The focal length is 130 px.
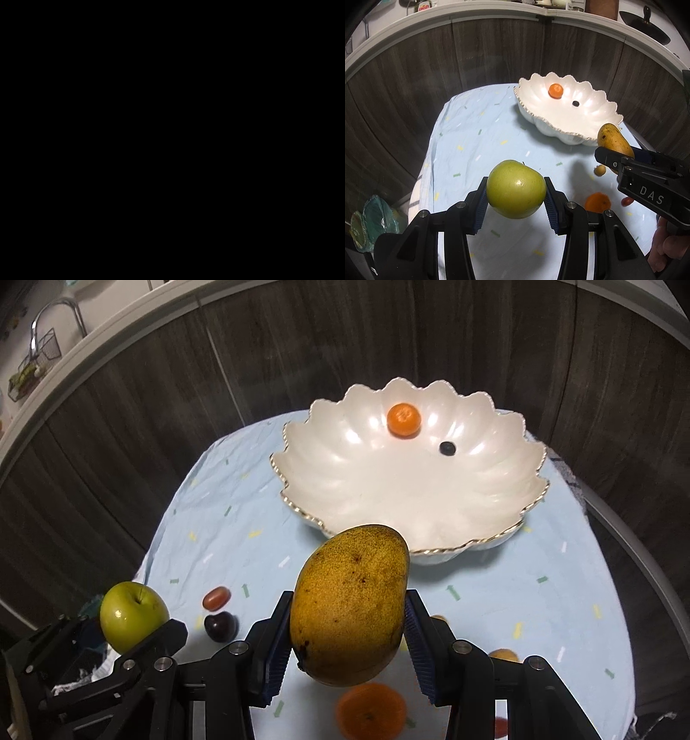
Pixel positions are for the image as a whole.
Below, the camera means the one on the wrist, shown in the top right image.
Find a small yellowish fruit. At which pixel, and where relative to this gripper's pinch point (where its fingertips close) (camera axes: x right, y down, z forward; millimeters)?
(599, 170), offset (165, 13, 88)

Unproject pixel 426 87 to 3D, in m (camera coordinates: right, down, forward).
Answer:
(-0.304, -0.202, 0.345)

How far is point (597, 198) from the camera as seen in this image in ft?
0.543

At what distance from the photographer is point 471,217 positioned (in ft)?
0.215

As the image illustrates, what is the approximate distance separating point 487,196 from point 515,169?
29 mm

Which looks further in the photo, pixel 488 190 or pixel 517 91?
pixel 517 91

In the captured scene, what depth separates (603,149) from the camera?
4.91 inches

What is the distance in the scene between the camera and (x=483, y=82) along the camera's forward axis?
49.3cm

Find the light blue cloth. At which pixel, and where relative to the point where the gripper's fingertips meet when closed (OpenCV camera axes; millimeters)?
(478, 138), offset (-80, -52, 149)

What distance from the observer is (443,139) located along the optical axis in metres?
0.268

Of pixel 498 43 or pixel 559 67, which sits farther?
pixel 559 67

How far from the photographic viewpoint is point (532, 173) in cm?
9.0

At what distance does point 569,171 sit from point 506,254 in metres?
0.182

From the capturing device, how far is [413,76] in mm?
283

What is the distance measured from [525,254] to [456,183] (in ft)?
0.539

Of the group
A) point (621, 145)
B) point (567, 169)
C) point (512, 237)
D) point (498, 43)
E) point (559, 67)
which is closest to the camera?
point (621, 145)

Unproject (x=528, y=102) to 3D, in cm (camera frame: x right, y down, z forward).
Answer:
(3.3, -11.7, 33.9)

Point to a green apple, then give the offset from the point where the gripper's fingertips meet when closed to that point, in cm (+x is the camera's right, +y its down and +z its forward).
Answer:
(516, 190), offset (0.1, -0.7, -5.0)

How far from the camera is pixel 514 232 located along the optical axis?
0.547 ft

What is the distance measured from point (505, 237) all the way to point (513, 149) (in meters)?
0.164
